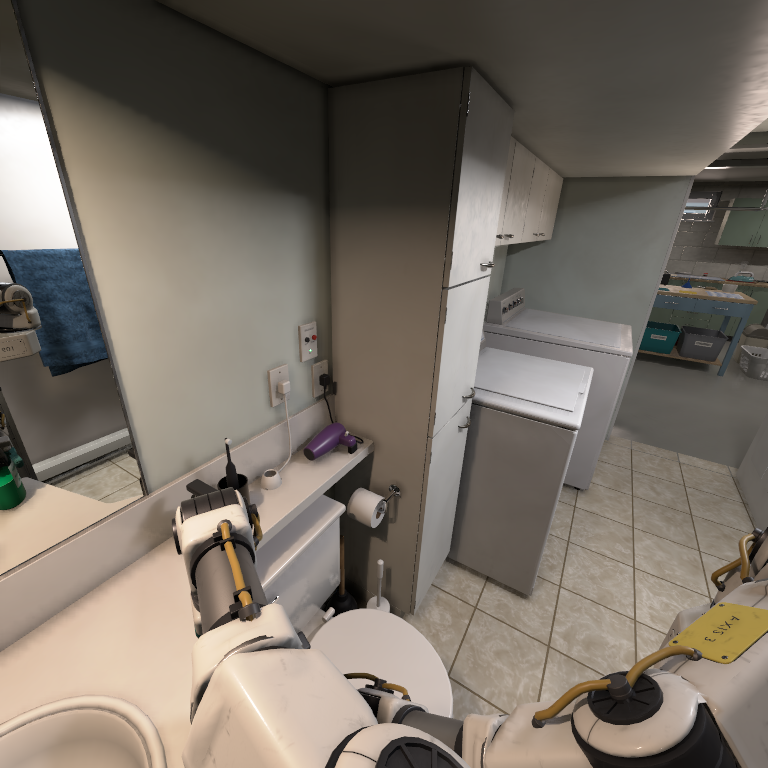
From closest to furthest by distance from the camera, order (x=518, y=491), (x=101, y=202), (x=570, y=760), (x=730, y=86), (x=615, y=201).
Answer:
(x=570, y=760), (x=101, y=202), (x=730, y=86), (x=518, y=491), (x=615, y=201)

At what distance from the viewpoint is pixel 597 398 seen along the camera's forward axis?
2150 mm

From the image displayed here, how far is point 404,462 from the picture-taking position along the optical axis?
49.89 inches

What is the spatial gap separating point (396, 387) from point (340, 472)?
12.42 inches

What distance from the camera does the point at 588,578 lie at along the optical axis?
180.9 centimetres

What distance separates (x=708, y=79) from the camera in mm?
844

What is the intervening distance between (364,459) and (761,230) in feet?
24.345

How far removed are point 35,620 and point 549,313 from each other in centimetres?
290.9

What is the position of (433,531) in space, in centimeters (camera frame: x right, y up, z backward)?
(19.4, -57.8, -146.2)

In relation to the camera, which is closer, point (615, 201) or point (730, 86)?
point (730, 86)

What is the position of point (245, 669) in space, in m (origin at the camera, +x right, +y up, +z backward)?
(-0.072, -0.149, -0.195)

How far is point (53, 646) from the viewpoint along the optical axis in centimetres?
65.4

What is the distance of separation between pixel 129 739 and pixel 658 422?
3951 millimetres

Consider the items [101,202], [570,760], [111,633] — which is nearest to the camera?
[570,760]

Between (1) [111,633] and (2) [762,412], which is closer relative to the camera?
(1) [111,633]

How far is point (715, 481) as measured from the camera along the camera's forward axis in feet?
8.394

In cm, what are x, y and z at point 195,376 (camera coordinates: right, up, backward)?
(-43.0, 1.7, -85.2)

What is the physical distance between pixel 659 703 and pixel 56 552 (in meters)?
0.895

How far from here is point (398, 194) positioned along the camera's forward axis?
3.199ft

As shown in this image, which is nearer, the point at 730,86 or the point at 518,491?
the point at 730,86

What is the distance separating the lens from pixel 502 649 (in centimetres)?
149.1

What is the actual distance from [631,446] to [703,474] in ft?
1.493

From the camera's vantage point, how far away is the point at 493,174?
42.51 inches
